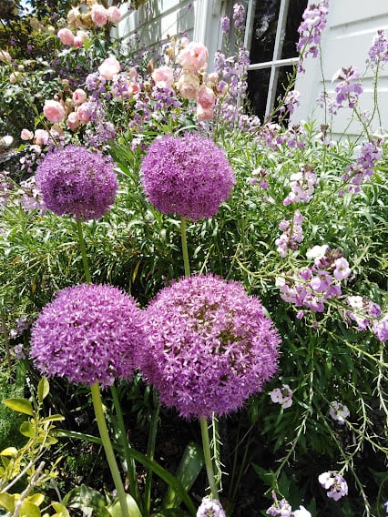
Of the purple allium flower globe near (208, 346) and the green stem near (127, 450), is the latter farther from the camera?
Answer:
yep
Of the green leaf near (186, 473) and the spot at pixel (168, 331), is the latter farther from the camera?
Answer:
nope
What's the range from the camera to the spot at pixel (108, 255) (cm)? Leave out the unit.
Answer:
95.4
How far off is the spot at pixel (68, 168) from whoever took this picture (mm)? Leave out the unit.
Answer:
758
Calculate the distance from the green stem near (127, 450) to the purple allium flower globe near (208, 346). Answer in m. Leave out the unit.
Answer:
0.272
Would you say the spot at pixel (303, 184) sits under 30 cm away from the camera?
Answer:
nope
